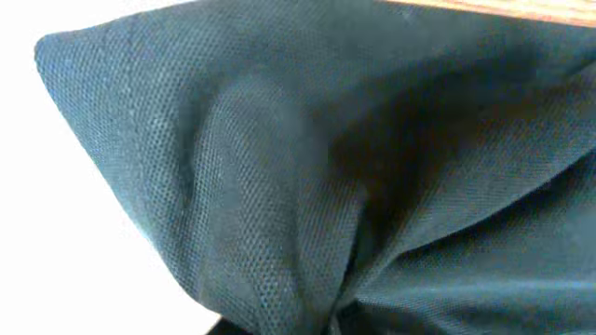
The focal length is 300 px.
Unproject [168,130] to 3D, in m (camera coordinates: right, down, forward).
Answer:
(-0.034, -0.010, 0.078)

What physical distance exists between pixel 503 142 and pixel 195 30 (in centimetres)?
9.6

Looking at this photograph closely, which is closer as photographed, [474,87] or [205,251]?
[205,251]

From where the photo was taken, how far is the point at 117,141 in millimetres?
81

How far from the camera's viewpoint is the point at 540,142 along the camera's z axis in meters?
0.093

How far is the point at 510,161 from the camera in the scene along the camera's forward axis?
9.4 centimetres

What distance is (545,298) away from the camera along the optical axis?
12.3cm

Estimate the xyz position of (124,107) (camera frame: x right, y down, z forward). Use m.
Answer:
(-0.045, -0.016, 0.078)

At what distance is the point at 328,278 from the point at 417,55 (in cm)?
7.9

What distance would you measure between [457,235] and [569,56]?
0.246 feet

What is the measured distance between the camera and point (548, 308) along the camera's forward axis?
0.410 ft

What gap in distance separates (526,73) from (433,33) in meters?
0.040

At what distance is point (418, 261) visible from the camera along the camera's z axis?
10.6 centimetres

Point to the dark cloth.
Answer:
(279, 185)

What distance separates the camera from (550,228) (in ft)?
0.361

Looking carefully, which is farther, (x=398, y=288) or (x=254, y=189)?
(x=398, y=288)

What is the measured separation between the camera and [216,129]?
82 mm

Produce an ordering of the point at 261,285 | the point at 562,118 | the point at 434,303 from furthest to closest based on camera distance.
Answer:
the point at 434,303, the point at 562,118, the point at 261,285
